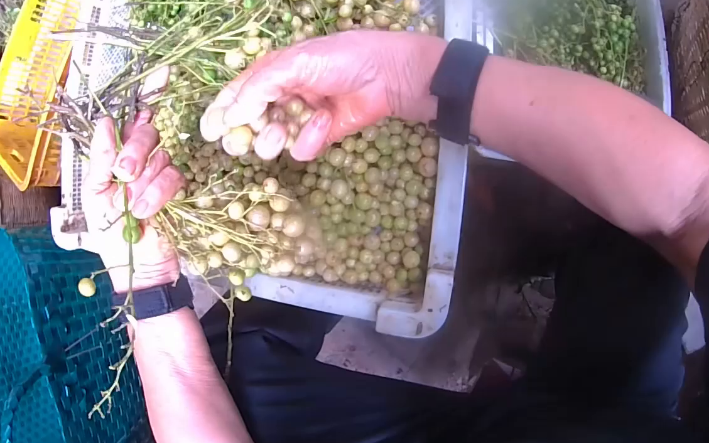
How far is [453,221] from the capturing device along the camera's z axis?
0.328 metres

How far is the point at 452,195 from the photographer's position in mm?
323

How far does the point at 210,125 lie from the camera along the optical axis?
0.237 meters

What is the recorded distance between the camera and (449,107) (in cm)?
22.1

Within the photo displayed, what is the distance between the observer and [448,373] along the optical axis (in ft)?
2.222

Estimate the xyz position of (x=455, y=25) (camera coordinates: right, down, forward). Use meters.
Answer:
(0.089, -0.171, 0.299)

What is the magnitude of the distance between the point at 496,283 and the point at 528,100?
0.517 metres

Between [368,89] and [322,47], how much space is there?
42mm

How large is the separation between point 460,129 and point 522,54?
0.312 meters

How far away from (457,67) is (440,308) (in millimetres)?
195

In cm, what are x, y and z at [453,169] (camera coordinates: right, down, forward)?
(8.4, -4.5, 31.8)

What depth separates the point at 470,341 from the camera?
2.186ft

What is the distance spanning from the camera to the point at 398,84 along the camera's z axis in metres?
0.230

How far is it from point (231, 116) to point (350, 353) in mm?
614

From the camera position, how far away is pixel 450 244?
330 millimetres

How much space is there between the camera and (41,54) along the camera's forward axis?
0.731 meters

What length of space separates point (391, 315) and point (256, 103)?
20.5 cm

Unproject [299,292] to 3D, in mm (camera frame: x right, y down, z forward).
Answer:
(-54, 70, 375)
